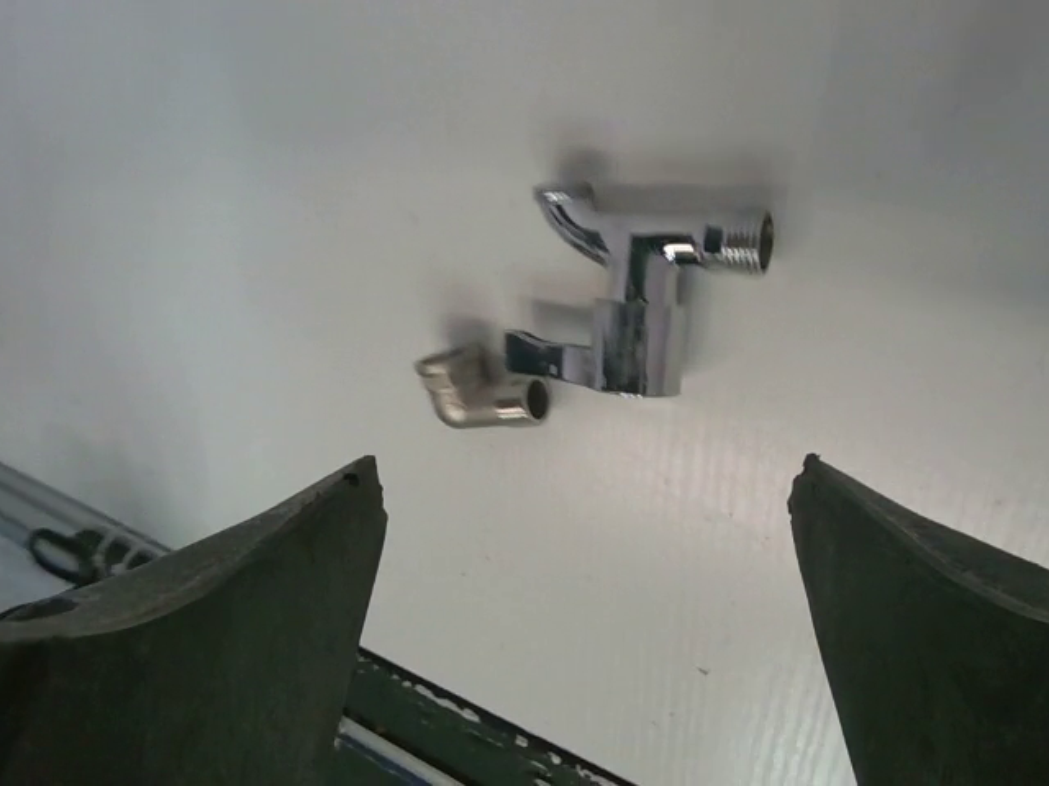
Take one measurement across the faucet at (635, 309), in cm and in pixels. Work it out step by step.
Real size ≈ 5.6 cm
Edge pixels: (623, 393), (650, 213)
Size in pixels = √((650 − 623)² + (393 − 213)²) = 182 px
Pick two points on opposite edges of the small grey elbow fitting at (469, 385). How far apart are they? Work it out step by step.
Real size ≈ 4.5 cm
Edge pixels: (426, 388), (544, 382)
Size in pixels = √((544 − 426)² + (388 − 382)²) = 118 px
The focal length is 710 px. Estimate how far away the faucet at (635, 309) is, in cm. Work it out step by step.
Distance from the camera = focal length × real size ÷ size in pixels = 710 × 5.6 ÷ 182 = 21.8 cm
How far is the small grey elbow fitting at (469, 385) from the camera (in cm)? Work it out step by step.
Distance from the camera = focal length × real size ÷ size in pixels = 710 × 4.5 ÷ 118 = 27.1 cm
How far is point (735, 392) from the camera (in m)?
0.229
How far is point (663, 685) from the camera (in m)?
0.274
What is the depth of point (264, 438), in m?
0.359
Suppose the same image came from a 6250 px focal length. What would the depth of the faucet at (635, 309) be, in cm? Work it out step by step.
Distance from the camera = focal length × real size ÷ size in pixels = 6250 × 5.6 ÷ 182 = 192.3 cm
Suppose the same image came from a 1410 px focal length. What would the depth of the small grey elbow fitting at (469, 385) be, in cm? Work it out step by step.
Distance from the camera = focal length × real size ÷ size in pixels = 1410 × 4.5 ÷ 118 = 53.8 cm
